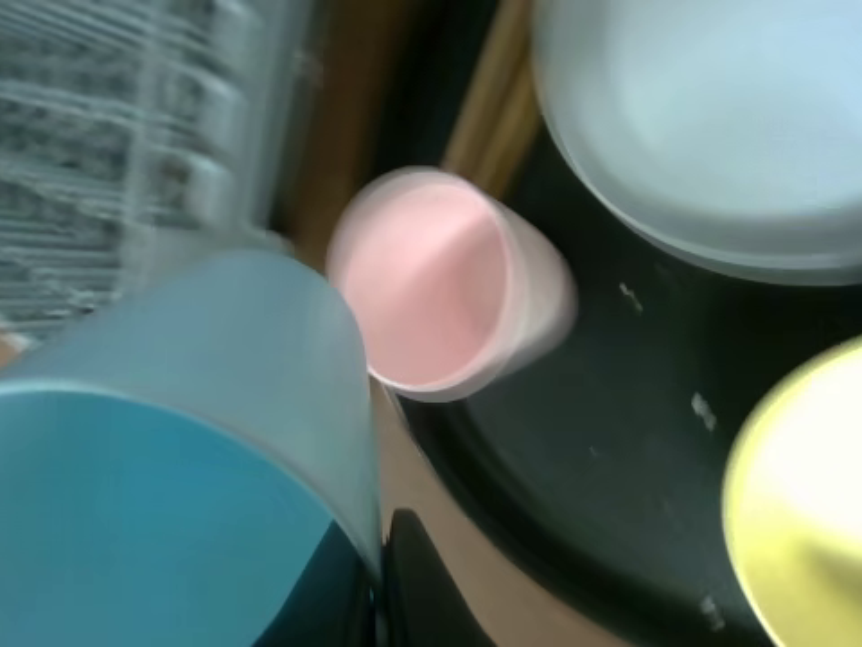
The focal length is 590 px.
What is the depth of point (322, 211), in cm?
34.4
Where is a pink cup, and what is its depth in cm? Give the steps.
Position in the image: (449, 277)
Edge pixels: (389, 175), (499, 375)
Size in pixels = sqrt((499 - 389)^2 + (375 - 175)^2) = 228 px
True size ≈ 8.1 cm
Distance from the camera = focal length * true size / size in pixels = 590 * 8.1 / 228 = 21.0 cm
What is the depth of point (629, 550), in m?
0.245
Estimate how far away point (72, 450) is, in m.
0.112
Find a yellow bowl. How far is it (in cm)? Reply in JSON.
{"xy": [841, 466], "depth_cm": 20.1}
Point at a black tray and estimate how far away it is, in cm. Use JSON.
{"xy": [579, 455], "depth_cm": 25.7}
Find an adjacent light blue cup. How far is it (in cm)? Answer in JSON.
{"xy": [96, 505], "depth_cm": 11.6}
